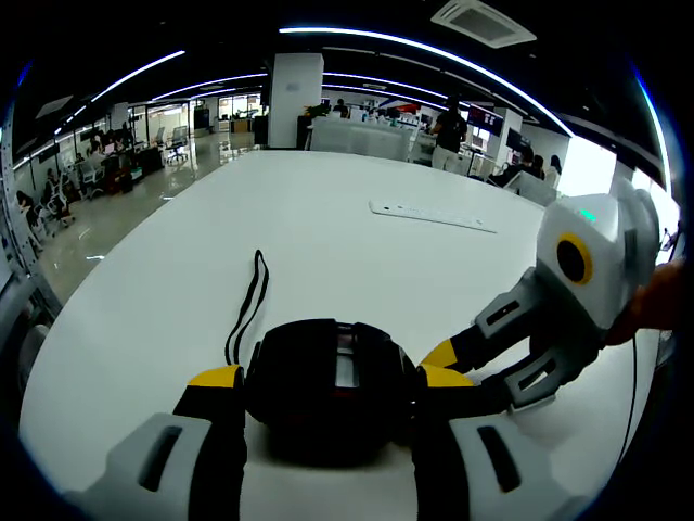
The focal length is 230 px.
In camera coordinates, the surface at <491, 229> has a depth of 43.9 centimetres.
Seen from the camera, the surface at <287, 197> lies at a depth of 43.4 centimetres.
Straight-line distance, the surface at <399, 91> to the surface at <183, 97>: 582.3 centimetres.
